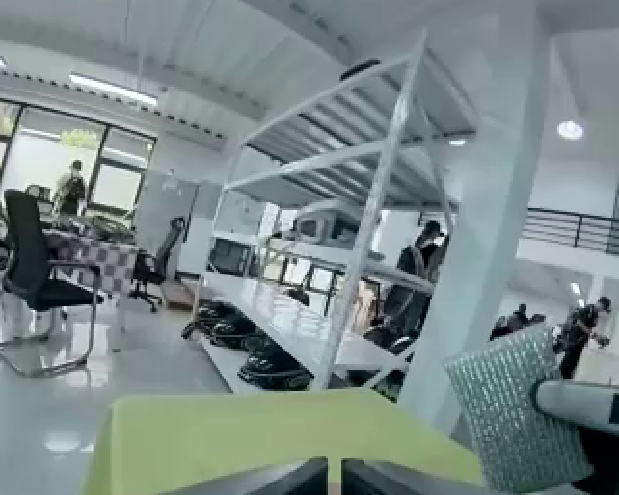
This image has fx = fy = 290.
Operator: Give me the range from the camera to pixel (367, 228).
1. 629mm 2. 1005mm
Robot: 2
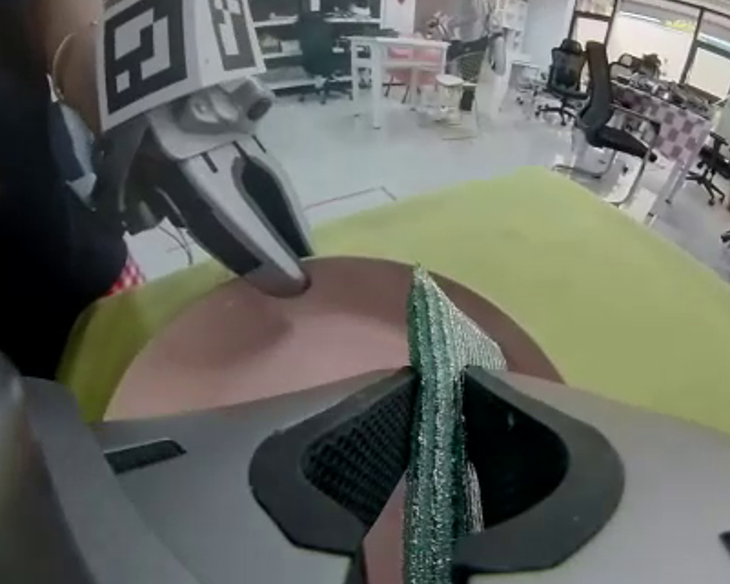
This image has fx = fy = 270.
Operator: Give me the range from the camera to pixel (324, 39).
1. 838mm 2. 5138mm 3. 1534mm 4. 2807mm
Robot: 4
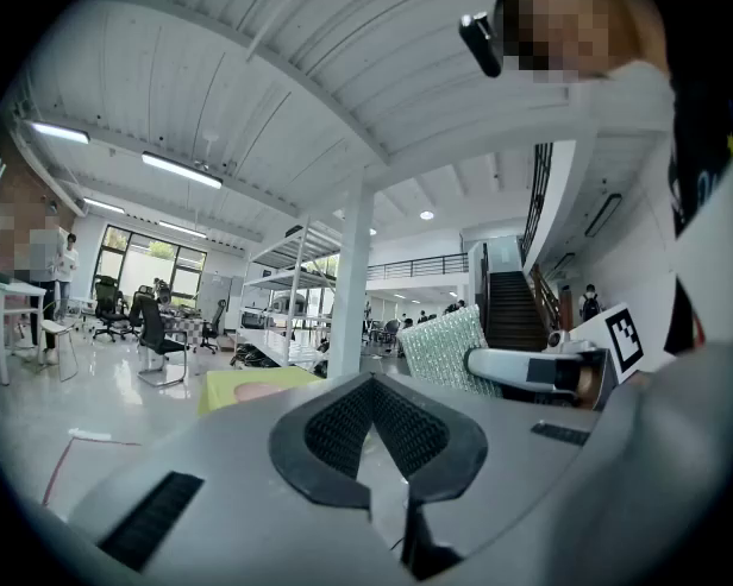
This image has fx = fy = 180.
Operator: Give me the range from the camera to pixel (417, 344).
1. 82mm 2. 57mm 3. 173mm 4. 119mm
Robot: 3
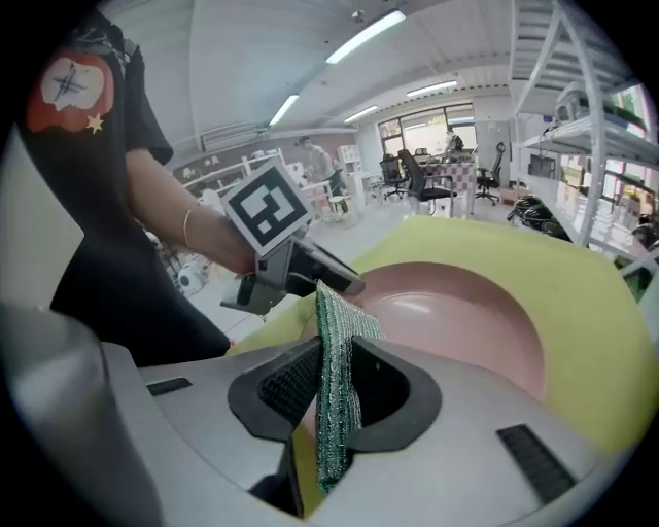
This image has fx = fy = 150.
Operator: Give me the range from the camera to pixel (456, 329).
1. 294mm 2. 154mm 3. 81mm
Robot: 2
